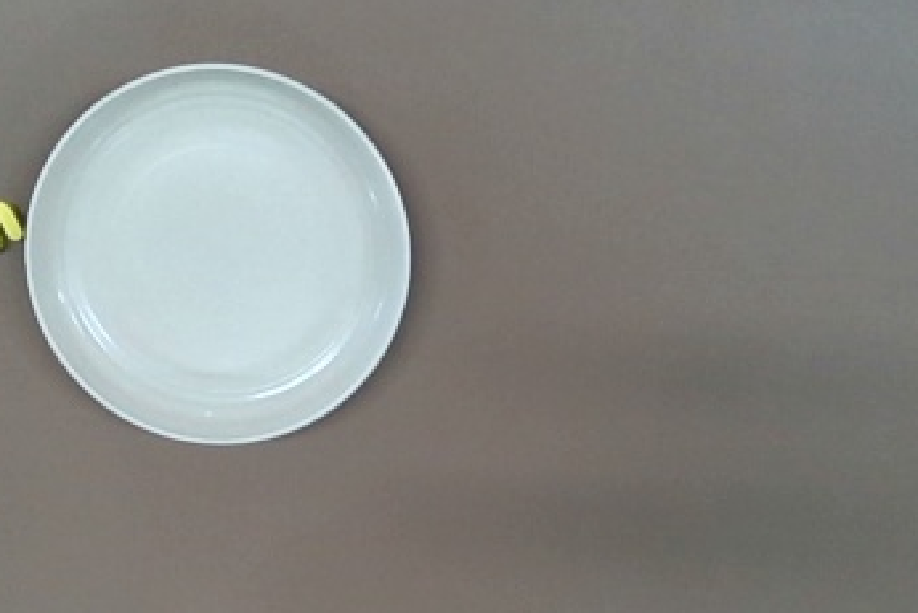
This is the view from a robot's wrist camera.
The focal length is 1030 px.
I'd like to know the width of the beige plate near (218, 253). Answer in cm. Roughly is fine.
about 20 cm
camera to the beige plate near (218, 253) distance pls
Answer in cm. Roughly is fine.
about 55 cm
